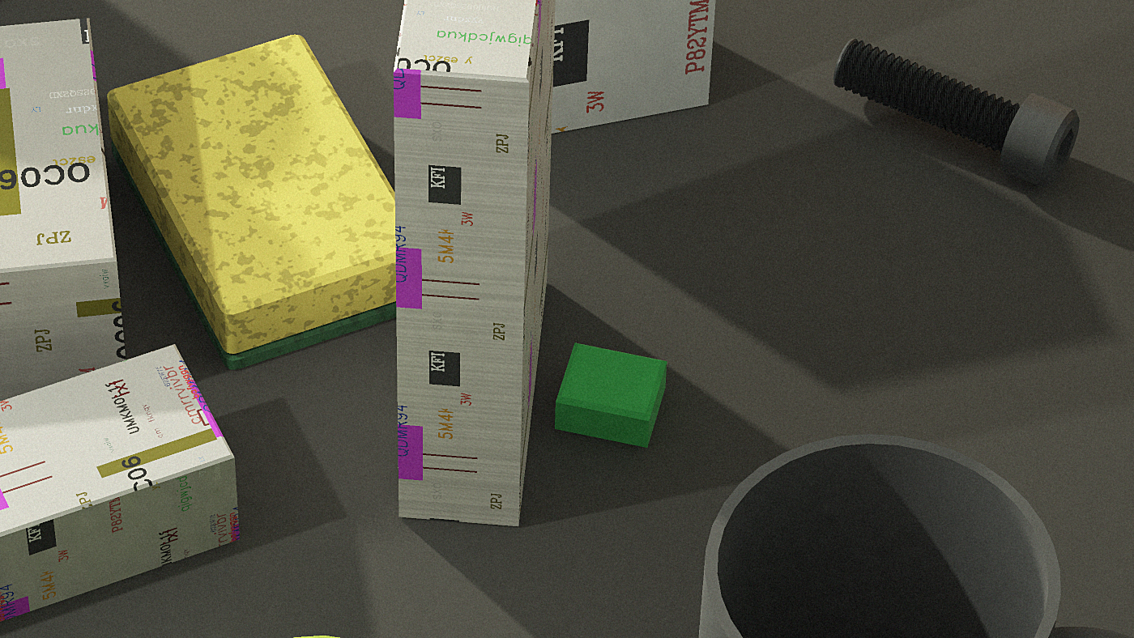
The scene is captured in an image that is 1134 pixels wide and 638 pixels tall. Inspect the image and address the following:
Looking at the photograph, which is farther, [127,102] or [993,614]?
[127,102]

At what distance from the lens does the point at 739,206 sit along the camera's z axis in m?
1.18

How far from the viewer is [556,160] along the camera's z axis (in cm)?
119.0

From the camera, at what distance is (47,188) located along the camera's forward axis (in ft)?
3.59

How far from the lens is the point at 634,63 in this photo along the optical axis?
1183 mm

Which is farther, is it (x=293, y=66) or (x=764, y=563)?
(x=293, y=66)

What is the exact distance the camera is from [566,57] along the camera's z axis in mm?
1173

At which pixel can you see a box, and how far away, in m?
(470, 249), 1.015 m

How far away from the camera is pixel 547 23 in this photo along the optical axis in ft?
3.41

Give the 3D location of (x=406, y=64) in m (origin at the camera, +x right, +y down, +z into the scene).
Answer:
(-0.039, -0.062, 0.970)

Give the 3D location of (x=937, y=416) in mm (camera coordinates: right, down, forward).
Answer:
(104, 27, 1129)

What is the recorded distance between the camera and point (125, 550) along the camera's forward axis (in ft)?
3.53

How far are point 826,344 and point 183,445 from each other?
0.637 feet

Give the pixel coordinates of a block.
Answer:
(611,395)

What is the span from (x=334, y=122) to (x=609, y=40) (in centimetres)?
8.4

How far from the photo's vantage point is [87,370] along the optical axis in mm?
1111

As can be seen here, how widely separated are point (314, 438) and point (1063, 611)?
0.21 meters

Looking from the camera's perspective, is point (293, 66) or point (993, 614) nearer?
point (993, 614)

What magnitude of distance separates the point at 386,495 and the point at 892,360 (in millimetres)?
151
